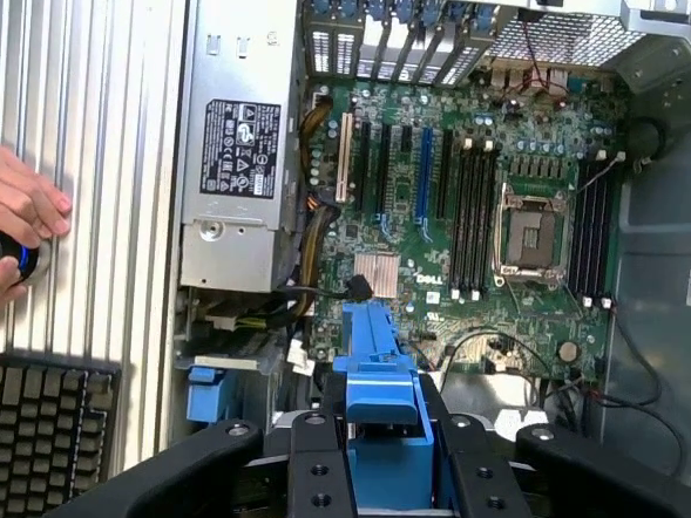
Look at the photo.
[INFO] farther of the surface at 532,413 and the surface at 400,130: surface at 400,130
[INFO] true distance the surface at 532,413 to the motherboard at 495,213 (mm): 195
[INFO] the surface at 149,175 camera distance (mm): 479
